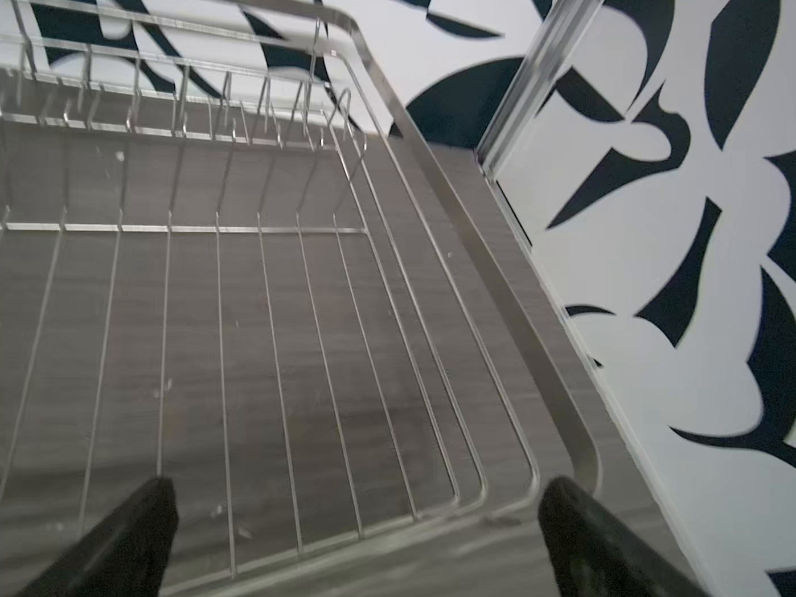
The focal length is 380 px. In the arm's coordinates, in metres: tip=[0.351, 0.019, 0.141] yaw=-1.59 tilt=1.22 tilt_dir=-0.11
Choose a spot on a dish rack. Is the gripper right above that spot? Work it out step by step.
Dish rack: pixel (199, 338)
Where the gripper would land: (297, 575)
Error right in the picture ≈ -0.076 m
Error up in the picture ≈ 0.118 m
Picture right, in the arm's axes = (cos(yaw), sin(yaw)) = (cos(-1.59), sin(-1.59)) = (-0.019, -1.000)
Picture up, in the arm's axes = (-sin(yaw), cos(yaw)) = (1.000, -0.019)
Move = error right × picture right + error up × picture up = -0.076 × (-0.019, -1.000) + 0.118 × (1.000, -0.019) = (0.119, 0.074) m
New position = tip + move = (0.351, 0.019) + (0.119, 0.074) = (0.470, 0.093) m
Length of the move = √(0.119² + 0.074²) = 0.140 m
Lined up (within 0.02 m)? 0.140 ≥ 0.02, so no
